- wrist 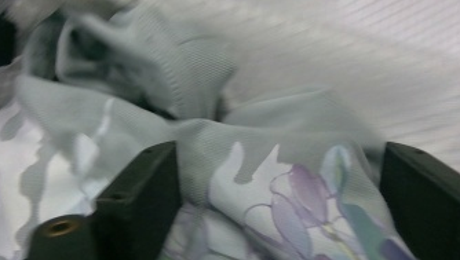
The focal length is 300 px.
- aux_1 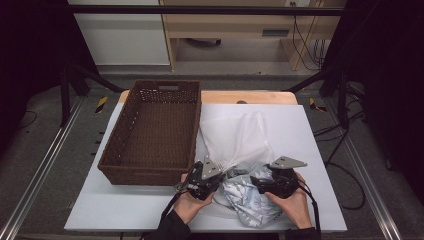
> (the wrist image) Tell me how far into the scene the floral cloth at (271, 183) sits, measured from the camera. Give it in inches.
3.4 in
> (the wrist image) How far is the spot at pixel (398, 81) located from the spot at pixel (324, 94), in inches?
4.0 in
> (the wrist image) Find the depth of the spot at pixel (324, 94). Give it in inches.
4.4 in
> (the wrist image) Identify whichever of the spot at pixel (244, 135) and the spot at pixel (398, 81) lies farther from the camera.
The spot at pixel (398, 81)
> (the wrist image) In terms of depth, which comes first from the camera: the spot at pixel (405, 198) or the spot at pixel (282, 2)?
The spot at pixel (405, 198)
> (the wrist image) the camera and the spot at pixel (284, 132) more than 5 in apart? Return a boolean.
False
